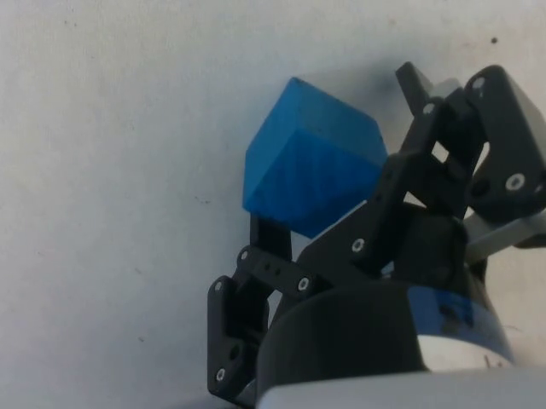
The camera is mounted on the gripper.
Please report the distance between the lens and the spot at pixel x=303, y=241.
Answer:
310 mm.
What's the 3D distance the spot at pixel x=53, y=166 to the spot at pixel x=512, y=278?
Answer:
280 mm.
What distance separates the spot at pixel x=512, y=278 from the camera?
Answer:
329 mm.
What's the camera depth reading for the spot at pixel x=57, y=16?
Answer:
229 mm.
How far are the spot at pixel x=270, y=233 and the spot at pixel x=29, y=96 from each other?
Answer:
136 mm.
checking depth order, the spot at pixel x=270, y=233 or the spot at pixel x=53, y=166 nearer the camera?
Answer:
The spot at pixel x=270, y=233.
